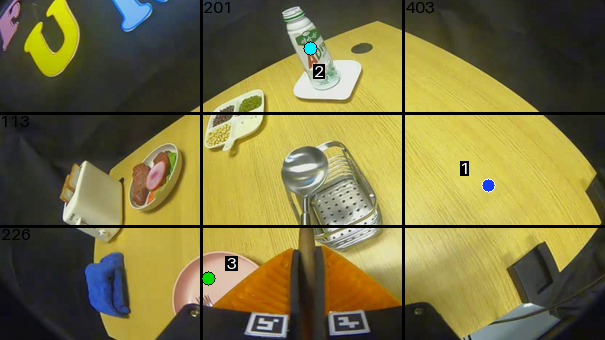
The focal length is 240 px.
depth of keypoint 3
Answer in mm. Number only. 306
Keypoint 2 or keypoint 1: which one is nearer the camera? keypoint 1
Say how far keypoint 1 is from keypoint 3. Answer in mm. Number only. 408
